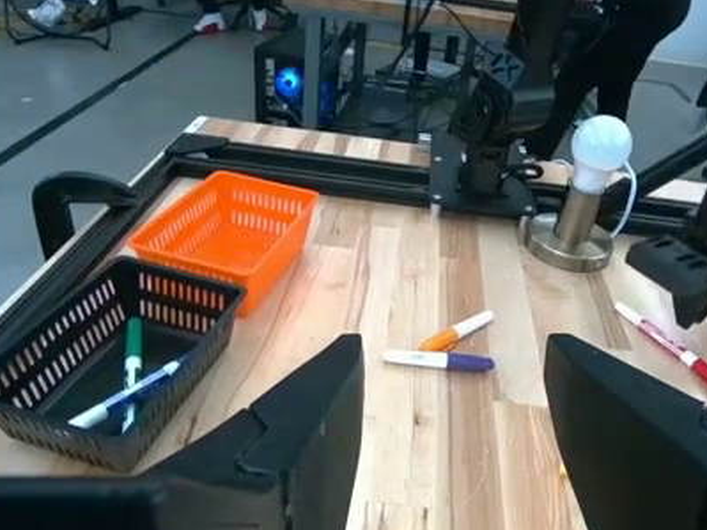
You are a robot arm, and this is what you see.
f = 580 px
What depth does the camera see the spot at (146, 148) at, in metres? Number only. 2.72
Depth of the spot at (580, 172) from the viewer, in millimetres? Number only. 562
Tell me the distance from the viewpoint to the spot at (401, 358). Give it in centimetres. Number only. 46
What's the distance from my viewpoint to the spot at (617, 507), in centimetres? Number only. 8
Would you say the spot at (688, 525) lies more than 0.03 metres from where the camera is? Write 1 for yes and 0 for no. 1
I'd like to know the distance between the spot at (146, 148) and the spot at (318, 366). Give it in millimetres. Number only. 2840
